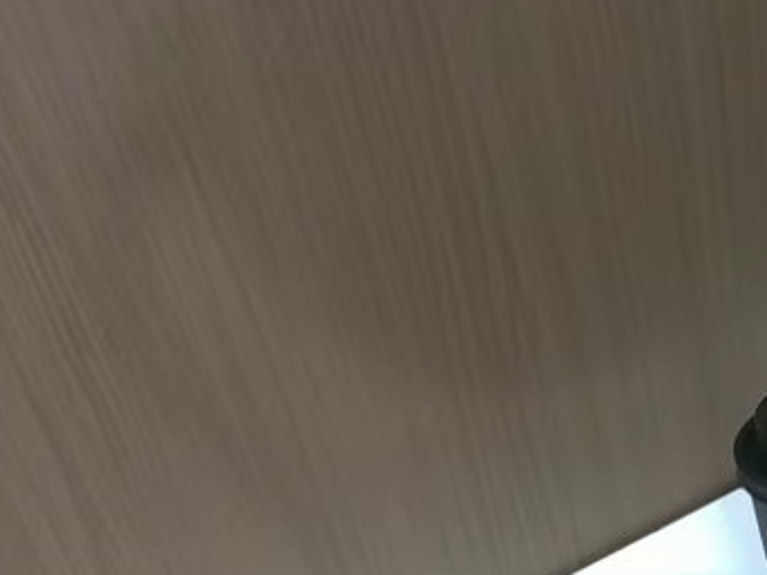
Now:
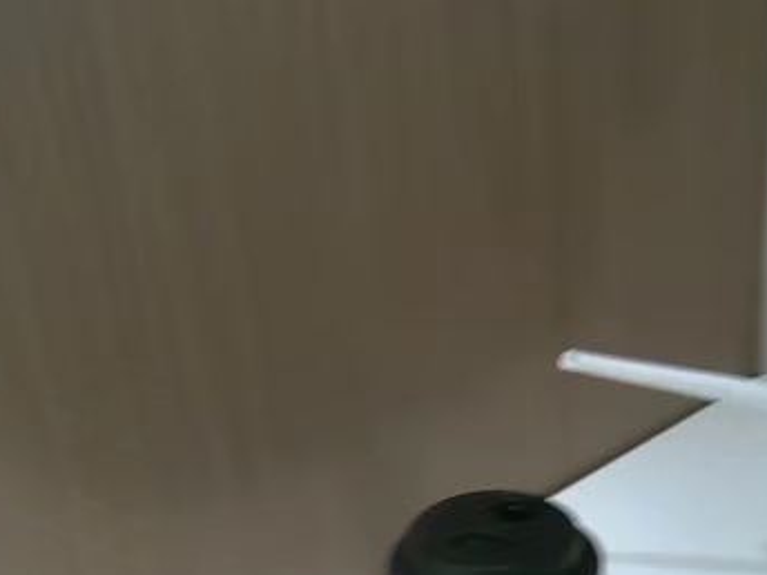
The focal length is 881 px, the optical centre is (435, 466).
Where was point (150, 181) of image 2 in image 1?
[479, 62]
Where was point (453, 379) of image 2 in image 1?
out of view
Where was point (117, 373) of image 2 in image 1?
[454, 262]
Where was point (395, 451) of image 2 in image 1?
[741, 338]
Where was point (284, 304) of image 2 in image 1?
[617, 181]
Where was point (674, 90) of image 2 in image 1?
out of view
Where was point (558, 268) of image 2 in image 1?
out of view
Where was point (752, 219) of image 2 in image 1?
out of view
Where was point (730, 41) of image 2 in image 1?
out of view
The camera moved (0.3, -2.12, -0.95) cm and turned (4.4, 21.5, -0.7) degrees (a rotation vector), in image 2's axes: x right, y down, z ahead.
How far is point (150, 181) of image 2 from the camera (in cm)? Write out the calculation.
Match in image 1: (479, 62)
Lens distortion: small
With the camera's turn undone = (479, 62) rotated by (-4.4, -21.5, 0.7) degrees = (147, 122)
Parallax in y = 122 - 181 = -59 px
Pixels from centre = 122 - 466 = -344 px
Depth = (focal length × move down - pixels from centre × move ahead) / parallax = (881 × (-2.12) - (-344) × (-0.95)) / (-59) = (-1867.72 - 326.8) / (-59) = -2194.52 / (-59) = 37.2 cm
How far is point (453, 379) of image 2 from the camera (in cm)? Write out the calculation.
Match in image 1: out of view, so can't triangulate
Depth by eye ≈ 53.3 cm
